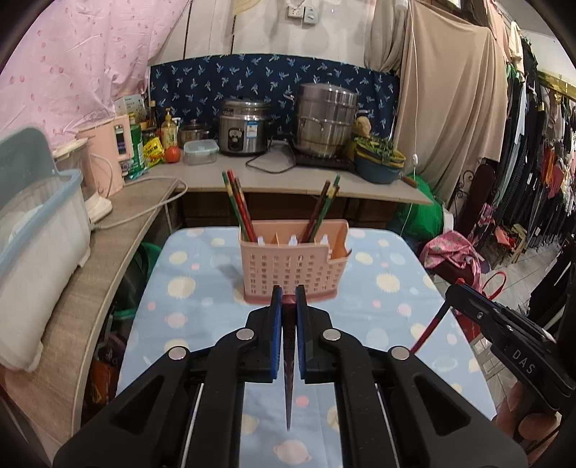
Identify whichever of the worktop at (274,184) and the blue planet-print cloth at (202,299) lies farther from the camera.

The worktop is the more distant one.

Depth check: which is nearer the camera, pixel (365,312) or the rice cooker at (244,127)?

Pixel (365,312), I think.

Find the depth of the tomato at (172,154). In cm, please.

About 84 centimetres.

